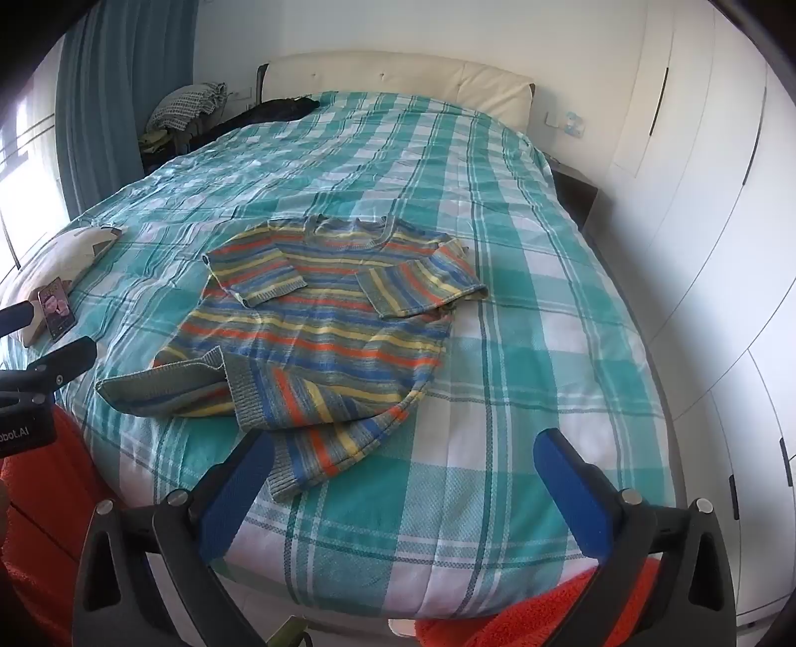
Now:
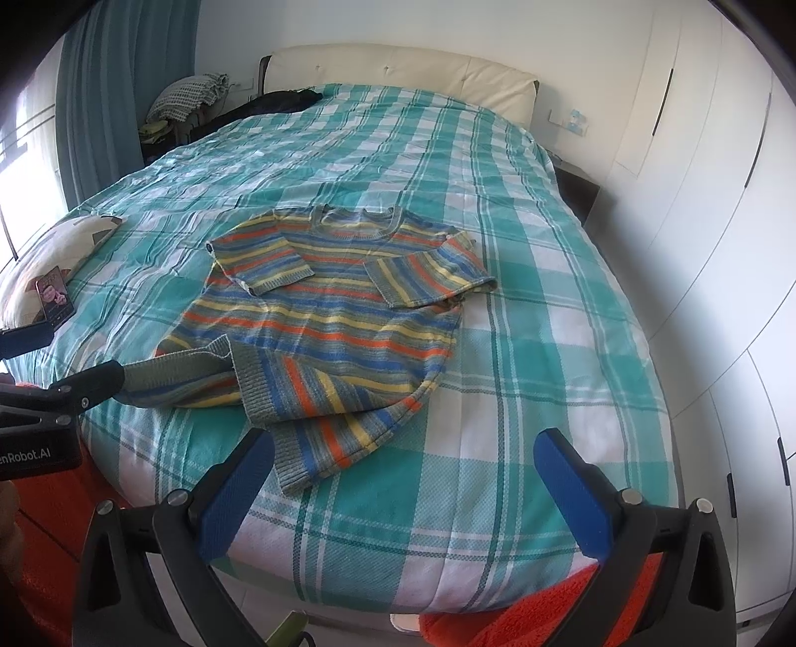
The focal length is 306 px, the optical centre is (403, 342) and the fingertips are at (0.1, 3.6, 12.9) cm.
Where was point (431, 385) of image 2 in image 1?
[418, 395]
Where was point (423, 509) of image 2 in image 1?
[410, 516]
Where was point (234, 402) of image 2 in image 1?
[227, 412]
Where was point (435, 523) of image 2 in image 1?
[421, 531]
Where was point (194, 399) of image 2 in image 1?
[190, 409]
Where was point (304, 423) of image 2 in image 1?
[294, 432]
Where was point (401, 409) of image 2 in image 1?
[387, 418]
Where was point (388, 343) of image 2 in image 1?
[378, 353]
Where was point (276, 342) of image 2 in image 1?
[269, 353]
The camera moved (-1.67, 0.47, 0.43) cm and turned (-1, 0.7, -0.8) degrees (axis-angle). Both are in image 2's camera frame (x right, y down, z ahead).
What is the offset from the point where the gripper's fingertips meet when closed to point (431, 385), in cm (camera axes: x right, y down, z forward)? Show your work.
In image 1: (418, 395)
Lens distortion: small
Corrected for the turn = (418, 395) rotated by (1, -0.7, 0.8) degrees = (414, 390)
Disparity in x = 414 - 431 = -17 px
Pixels from centre = 414 - 403 = 11 px
Depth = (focal length * move right - pixels from centre * move ahead) / disparity = (306 * (-1.67) - 11 * 0.43) / (-17) = (-511.02 - 4.73) / (-17) = -515.75 / (-17) = 30.3 cm
Right of the camera = (x - centre x) * depth / focal length = (431 - 403) * 30.3 / 306 = 2.8 cm
Down from the camera = (y - centre y) * depth / focal length = (385 - 342) * 30.3 / 306 = 4.3 cm
From the fingertips = (right, down, depth) - fingertips = (2.8, 4.3, 30.3) - (0.1, 3.6, 12.9) = (2.7, 0.7, 17.4) cm
If I closed now, would that point be between the fingertips? no
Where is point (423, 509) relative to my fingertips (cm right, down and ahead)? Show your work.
In image 1: (410, 516)
Lens distortion: too large to triangulate
Depth ~ 24.5 cm
Right of the camera ~ 1.8 cm
Down from the camera ~ 15.0 cm
From the fingertips = (right, down, depth) - fingertips = (1.8, 15.0, 24.5) - (0.1, 3.6, 12.9) = (1.7, 11.4, 11.6) cm
If I closed now, would that point be between the fingertips? no
